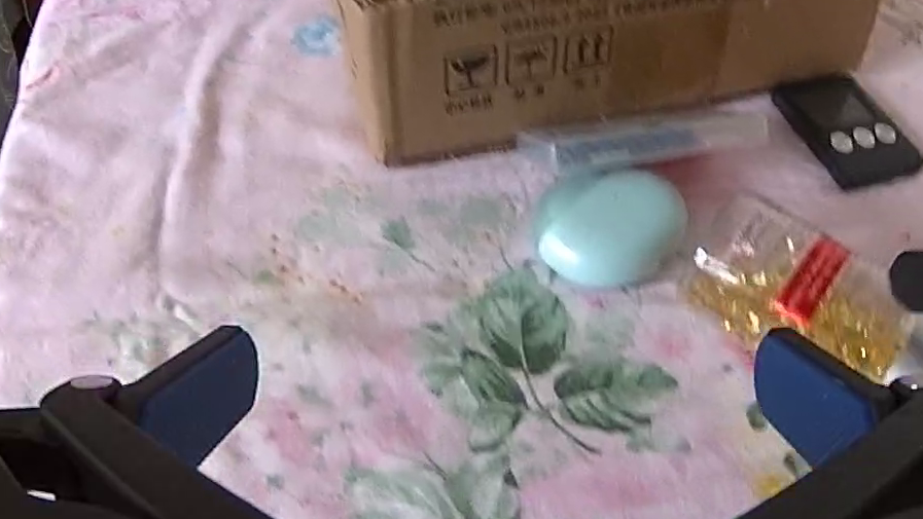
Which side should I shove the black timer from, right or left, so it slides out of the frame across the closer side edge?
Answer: left
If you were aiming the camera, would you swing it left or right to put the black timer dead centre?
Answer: right
